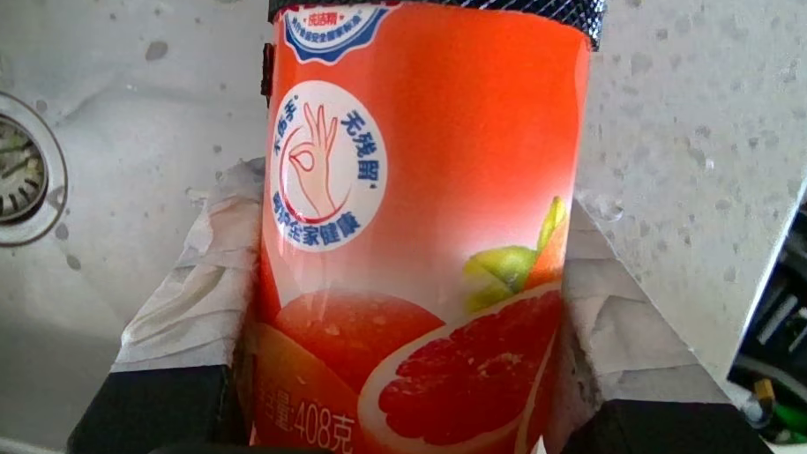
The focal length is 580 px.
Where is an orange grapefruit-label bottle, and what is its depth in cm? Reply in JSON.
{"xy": [430, 93], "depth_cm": 8.4}
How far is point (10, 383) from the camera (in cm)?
45.7
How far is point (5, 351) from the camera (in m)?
0.450
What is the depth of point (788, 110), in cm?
14.5
